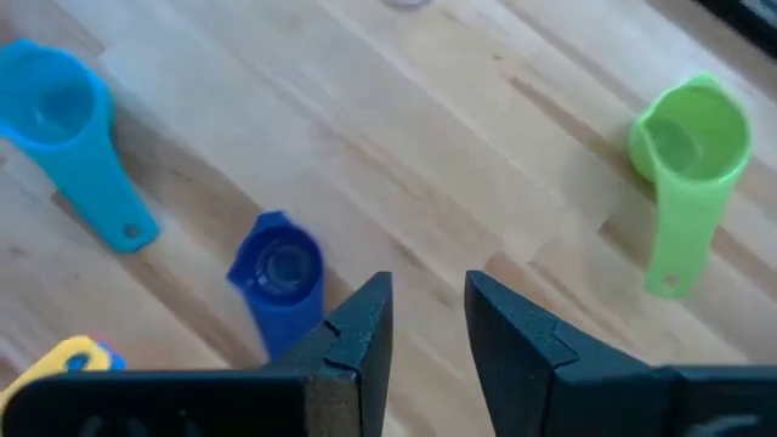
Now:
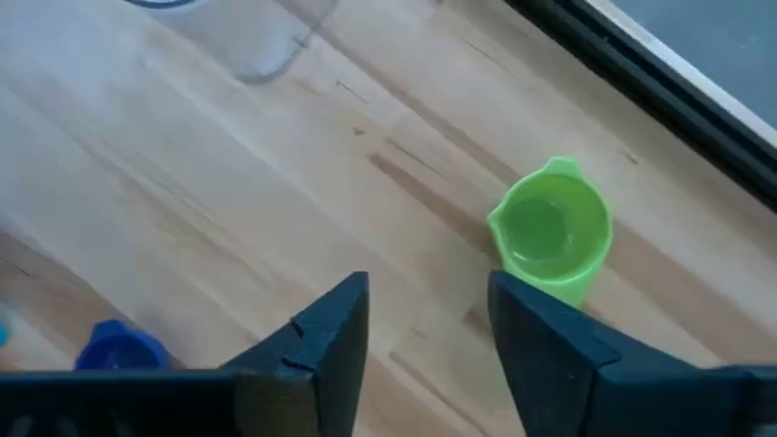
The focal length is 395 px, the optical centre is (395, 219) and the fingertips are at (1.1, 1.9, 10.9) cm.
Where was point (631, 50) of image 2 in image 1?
out of view
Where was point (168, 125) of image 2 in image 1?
[323, 45]
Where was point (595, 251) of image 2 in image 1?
[735, 159]
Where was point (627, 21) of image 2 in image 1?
out of view
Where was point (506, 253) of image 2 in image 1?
[655, 157]
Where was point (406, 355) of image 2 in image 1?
[544, 263]
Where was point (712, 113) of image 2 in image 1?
out of view
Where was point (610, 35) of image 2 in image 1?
out of view
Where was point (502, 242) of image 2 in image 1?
[651, 147]
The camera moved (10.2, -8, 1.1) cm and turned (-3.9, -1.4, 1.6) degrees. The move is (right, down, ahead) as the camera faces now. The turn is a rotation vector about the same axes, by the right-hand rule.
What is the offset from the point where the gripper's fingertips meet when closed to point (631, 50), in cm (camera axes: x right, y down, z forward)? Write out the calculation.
Match in image 1: out of view, so can't triangulate
Estimated depth ≈ 24.8 cm
Right of the camera ≈ 15.0 cm
Down from the camera ≈ -10.7 cm
Offset = (right, down, depth) − fingertips = (15.0, -10.7, 24.8) − (1.1, 1.9, 10.9) = (13.9, -12.6, 13.9) cm
Between the fingers? no
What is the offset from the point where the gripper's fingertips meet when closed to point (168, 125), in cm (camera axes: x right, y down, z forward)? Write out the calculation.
Match in image 1: (323, 45)
Lens distortion: small
Corrected for the turn = (323, 45) rotated by (3.9, 1.4, -1.6) degrees = (325, 15)
Disparity in x = 325 − 168 = 157 px
Pixels from centre = 325 − 395 = -70 px
Depth = (focal length × move right − pixels from centre × move ahead) / disparity = (395 × 10.2 − (-70) × 1.1) / 157 = (4029 − (-77)) / 157 = 4106 / 157 = 26.2 cm
Right of the camera ≈ -15.3 cm
Down from the camera ≈ -6.3 cm
Offset = (right, down, depth) − fingertips = (-15.3, -6.3, 26.2) − (1.1, 1.9, 10.9) = (-16.4, -8.2, 15.3) cm
Between the fingers? no
